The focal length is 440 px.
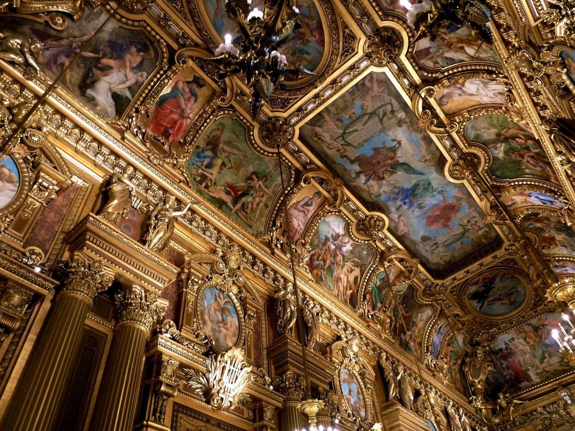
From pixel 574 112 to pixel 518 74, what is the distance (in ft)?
5.63

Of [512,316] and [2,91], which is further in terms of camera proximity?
[512,316]

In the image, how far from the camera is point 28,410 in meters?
4.14

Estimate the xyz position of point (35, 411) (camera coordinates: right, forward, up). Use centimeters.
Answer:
(-238, 416, -186)

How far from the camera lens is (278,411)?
725 centimetres

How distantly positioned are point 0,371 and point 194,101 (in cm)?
563

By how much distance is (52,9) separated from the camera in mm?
6332

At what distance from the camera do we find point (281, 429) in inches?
277

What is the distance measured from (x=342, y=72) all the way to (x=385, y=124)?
172cm

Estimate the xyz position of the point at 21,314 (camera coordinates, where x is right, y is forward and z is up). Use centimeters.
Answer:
(-287, 475, -107)

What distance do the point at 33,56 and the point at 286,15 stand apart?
12.0ft

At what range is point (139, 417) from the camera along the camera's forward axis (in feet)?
17.3

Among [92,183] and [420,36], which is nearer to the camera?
[92,183]

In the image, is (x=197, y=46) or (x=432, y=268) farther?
(x=432, y=268)

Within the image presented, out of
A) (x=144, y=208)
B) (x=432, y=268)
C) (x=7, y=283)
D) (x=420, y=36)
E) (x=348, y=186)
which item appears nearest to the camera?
(x=7, y=283)

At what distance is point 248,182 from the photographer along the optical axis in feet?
31.2

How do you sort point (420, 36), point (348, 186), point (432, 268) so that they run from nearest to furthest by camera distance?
point (420, 36), point (348, 186), point (432, 268)

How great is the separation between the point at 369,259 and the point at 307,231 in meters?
2.60

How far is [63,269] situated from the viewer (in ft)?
17.5

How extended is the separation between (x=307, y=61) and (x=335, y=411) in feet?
22.6

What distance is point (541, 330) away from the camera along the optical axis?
15.5 m

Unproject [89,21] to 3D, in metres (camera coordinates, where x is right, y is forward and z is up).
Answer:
(-3.10, 6.89, 3.04)

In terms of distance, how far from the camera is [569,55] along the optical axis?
580cm
